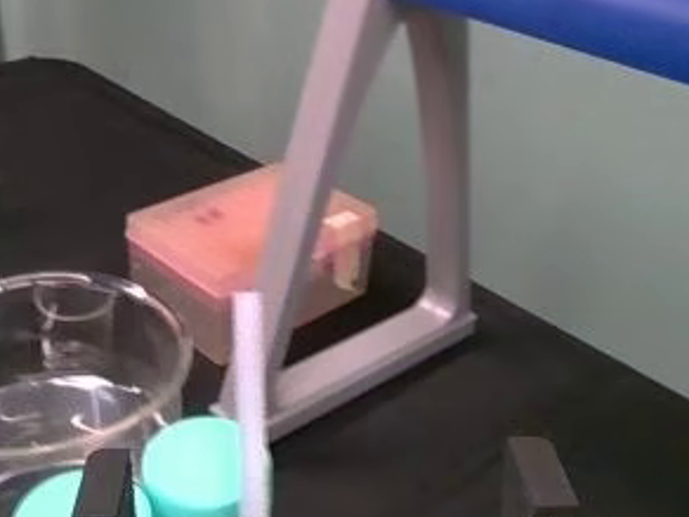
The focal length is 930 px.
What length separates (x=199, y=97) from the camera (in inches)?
48.39

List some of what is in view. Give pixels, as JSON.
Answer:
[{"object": "rod", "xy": [251, 447]}]

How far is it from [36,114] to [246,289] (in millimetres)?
374

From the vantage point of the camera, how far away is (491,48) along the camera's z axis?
84.0 centimetres

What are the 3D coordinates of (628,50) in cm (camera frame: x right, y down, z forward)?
(9.1, -6.7, 30.1)

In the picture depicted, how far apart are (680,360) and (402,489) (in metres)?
0.467

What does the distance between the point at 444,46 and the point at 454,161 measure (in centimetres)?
6.6

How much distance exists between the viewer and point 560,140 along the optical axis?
0.821 m

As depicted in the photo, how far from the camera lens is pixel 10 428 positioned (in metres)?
0.330

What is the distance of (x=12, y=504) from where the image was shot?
0.854 feet

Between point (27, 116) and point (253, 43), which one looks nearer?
point (27, 116)

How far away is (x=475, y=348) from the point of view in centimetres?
51.2

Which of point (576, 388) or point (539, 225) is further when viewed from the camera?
point (539, 225)

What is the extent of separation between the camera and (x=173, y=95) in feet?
4.179

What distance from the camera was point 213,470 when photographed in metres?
0.245

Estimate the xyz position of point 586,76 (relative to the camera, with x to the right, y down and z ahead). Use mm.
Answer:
(200, -152, 778)

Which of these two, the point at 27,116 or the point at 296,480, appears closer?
the point at 296,480
